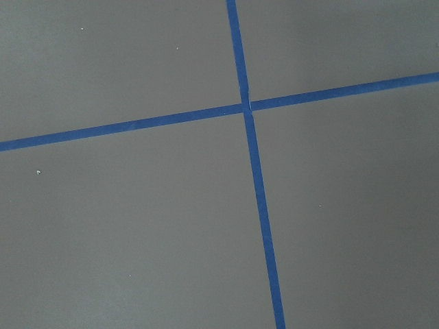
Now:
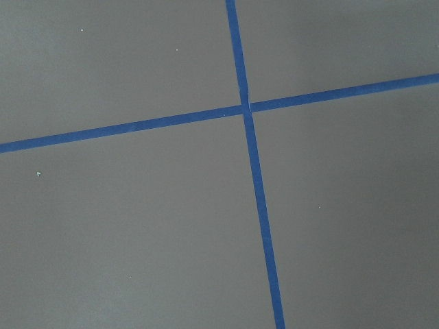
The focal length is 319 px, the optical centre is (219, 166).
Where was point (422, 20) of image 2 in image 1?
[423, 18]
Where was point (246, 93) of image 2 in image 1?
[246, 92]
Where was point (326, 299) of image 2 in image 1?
[327, 298]
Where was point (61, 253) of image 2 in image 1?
[61, 252]
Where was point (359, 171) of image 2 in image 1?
[359, 170]
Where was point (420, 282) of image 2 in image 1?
[420, 281]
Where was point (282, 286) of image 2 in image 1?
[282, 285]
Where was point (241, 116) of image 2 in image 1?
[242, 114]
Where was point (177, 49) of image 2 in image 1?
[177, 48]
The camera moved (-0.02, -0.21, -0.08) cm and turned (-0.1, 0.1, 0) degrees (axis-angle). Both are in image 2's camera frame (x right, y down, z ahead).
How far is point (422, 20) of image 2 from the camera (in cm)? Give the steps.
In image 1: (423, 18)
Lens distortion: small
Without the rotation = (423, 18) rotated by (0.1, -0.1, 0) degrees = (422, 17)
Disparity in y = 17 - 20 = -3 px, too small to triangulate
Depth by eye ≈ 32.6 cm
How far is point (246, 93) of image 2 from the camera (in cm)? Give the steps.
In image 1: (246, 92)
Lens distortion: small
Without the rotation = (246, 92) rotated by (0.1, -0.1, 0) degrees = (245, 91)
Disparity in y = 91 - 93 = -2 px, too small to triangulate
Depth by eye ≈ 33.3 cm
